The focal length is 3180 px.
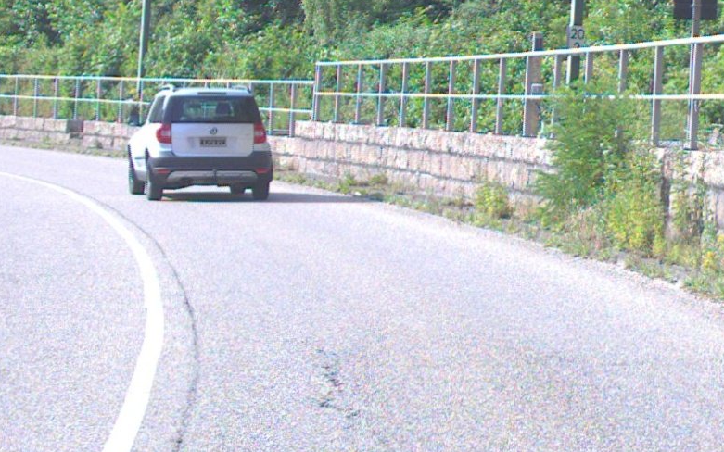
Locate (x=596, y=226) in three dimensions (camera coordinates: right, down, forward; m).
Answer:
(2.29, 0.01, 30.96)

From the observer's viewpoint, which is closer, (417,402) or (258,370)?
(417,402)

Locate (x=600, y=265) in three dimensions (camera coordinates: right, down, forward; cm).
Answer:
(207, 34, 2760)

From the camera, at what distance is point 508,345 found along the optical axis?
19122 millimetres

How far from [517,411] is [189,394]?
1.91 meters

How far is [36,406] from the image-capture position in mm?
15849

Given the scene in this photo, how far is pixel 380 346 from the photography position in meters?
19.1

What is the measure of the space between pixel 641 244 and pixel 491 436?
1445cm

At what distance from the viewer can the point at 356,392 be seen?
1644 centimetres

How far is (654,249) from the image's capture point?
2817 cm

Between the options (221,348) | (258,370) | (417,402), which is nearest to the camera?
(417,402)

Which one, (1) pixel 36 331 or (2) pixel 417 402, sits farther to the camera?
(1) pixel 36 331

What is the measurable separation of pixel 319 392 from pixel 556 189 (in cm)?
1693

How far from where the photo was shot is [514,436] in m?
14.4

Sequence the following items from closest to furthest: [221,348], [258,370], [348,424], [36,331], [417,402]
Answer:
1. [348,424]
2. [417,402]
3. [258,370]
4. [221,348]
5. [36,331]

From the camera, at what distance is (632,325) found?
68.1 ft

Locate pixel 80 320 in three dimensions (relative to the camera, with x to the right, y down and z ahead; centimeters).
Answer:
(-188, 62, 2138)

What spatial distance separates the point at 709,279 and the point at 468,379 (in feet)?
26.0

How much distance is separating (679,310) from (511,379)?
5.12 meters

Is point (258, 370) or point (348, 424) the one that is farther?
point (258, 370)

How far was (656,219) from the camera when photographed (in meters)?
28.3

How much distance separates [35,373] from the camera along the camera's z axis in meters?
17.5

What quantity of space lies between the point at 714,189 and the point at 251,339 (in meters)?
9.71
